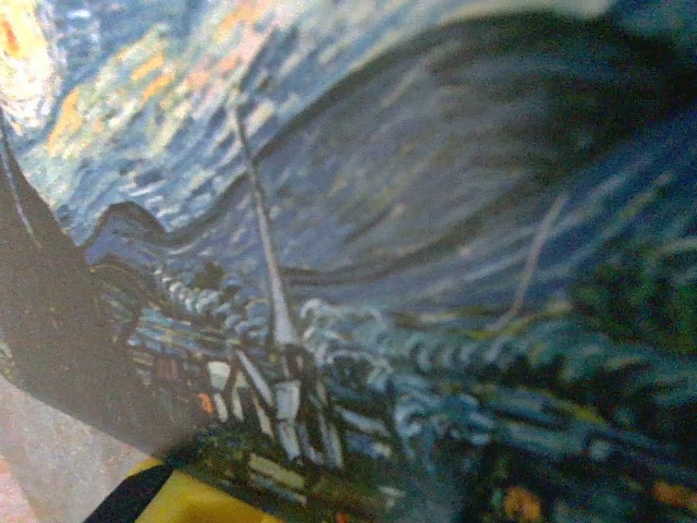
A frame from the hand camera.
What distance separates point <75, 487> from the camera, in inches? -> 14.0 in
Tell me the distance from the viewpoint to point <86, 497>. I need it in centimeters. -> 34.7 cm
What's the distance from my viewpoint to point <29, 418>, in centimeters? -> 36.8 cm
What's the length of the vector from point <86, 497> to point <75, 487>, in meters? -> 0.017 m
